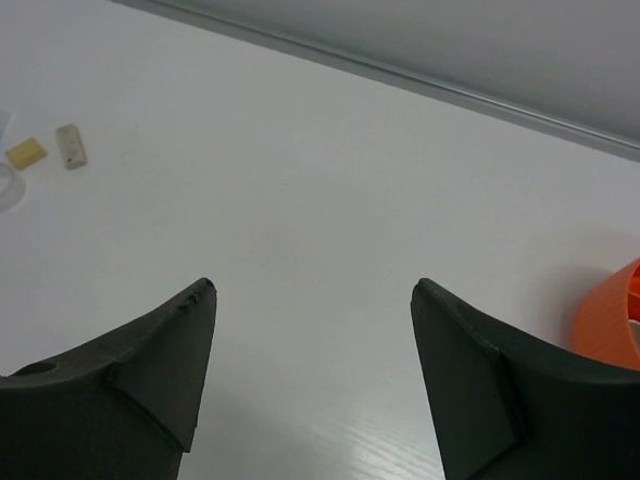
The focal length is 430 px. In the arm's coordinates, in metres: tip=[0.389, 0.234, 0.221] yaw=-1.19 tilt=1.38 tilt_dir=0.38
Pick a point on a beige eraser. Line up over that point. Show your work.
Beige eraser: at (27, 153)
Going straight down, the gripper lands at: (316, 398)
Offset right in the picture ≈ -0.303 m
Offset up in the picture ≈ 0.241 m
Picture right, in the arm's axes = (cos(yaw), sin(yaw)) = (cos(-1.19), sin(-1.19)) = (0.372, -0.928)
Picture up, in the arm's axes = (-sin(yaw), cos(yaw)) = (0.928, 0.372)
Move = offset right * picture right + offset up * picture up = -0.303 * (0.372, -0.928) + 0.241 * (0.928, 0.372) = (0.111, 0.371) m
Target = tip + move = (0.389, 0.234) + (0.111, 0.371) = (0.500, 0.605) m
Distance to move = sqrt(0.111^2 + 0.371^2) = 0.387 m
Lined up already (within 0.02 m)? 0.387 >= 0.02, so no
